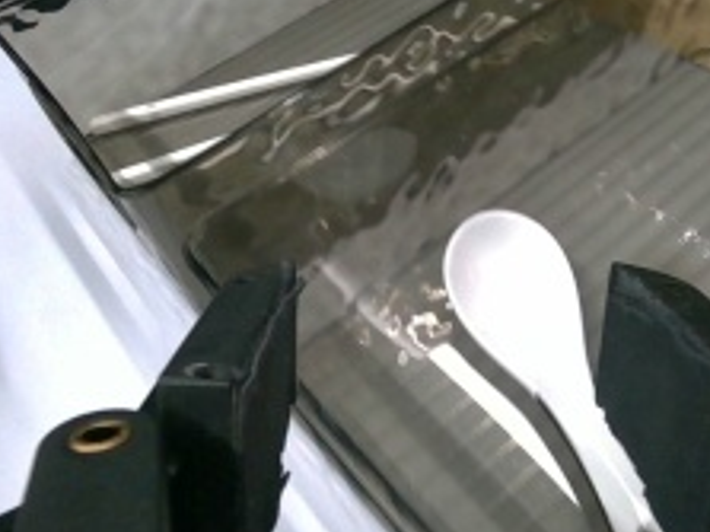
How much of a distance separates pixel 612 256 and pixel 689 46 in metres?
0.126

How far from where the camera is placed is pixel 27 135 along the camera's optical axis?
364mm

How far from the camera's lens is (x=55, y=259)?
30.4cm

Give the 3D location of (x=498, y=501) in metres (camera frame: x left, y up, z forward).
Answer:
(-0.043, -0.071, 0.206)

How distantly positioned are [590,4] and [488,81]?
4.9cm

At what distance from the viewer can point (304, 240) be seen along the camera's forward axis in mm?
249

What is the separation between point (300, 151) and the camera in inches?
9.08

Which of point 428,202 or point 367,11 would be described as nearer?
point 428,202

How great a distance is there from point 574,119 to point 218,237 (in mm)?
165

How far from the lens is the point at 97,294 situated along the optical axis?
0.944 feet

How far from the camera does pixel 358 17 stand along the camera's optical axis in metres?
0.373

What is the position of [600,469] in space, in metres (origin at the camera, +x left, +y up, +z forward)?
(-0.072, -0.059, 0.199)

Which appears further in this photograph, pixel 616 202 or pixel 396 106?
pixel 616 202

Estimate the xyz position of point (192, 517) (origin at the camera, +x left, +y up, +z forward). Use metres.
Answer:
(0.017, -0.027, 0.074)

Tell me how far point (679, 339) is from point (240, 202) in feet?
0.517

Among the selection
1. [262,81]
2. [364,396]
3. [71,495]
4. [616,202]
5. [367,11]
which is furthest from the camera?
[367,11]

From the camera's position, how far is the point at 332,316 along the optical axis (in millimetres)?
256

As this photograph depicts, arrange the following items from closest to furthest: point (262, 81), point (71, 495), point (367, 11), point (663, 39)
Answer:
1. point (71, 495)
2. point (663, 39)
3. point (262, 81)
4. point (367, 11)

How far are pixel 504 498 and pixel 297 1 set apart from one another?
28.6 centimetres

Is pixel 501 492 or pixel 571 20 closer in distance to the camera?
pixel 501 492

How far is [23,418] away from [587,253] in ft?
0.712

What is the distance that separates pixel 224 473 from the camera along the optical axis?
7.3 cm

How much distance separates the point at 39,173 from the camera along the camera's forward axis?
34.4cm
